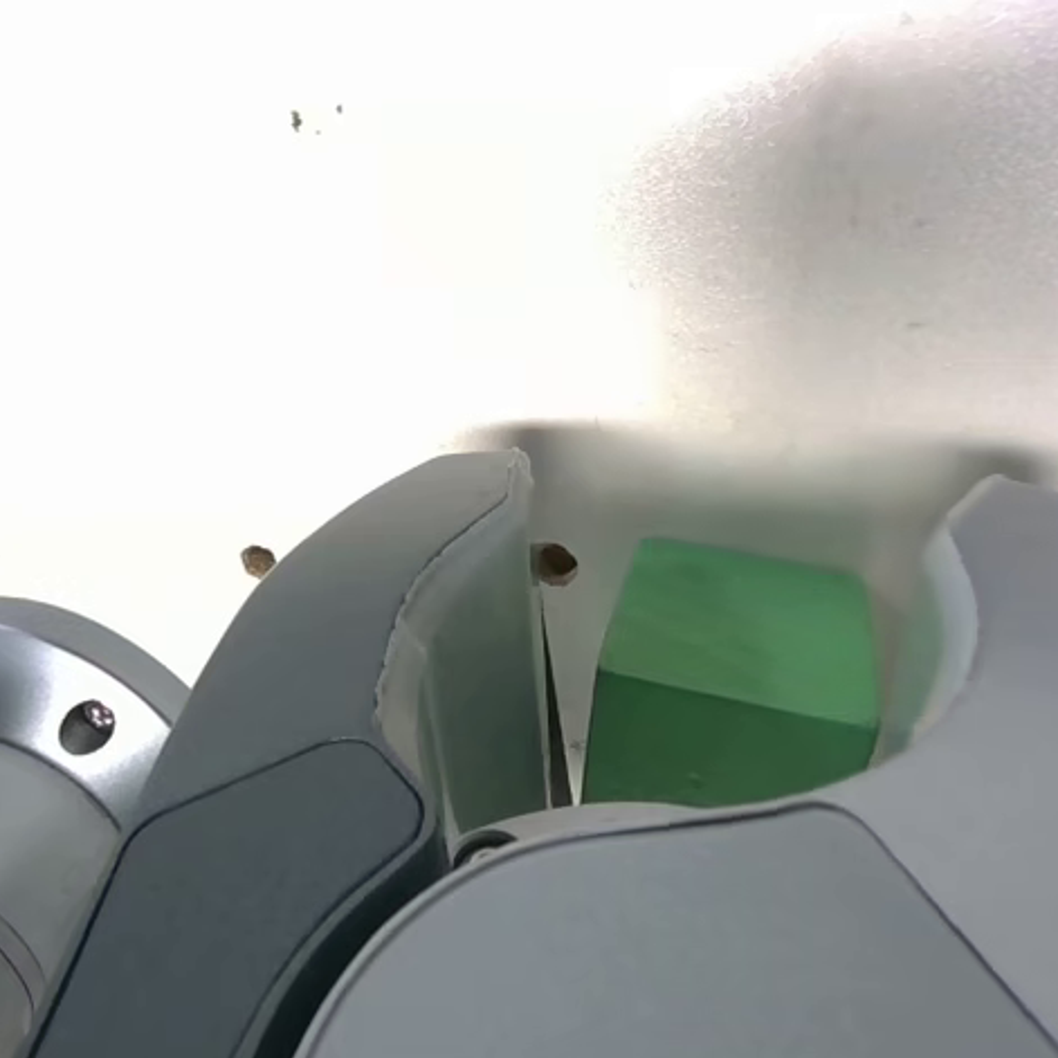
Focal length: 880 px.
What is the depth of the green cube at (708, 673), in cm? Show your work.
Real span ≈ 4.1 cm
Edges: (598, 669), (874, 680)
Span in pixels = √((874 - 598)² + (680 - 669)²) = 276 px
Depth = focal length · real span / span in pixels = 880 · 4.1 / 276 = 13.1 cm
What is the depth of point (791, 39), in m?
0.12
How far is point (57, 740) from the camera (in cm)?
20.2
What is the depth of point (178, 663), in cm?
20.9
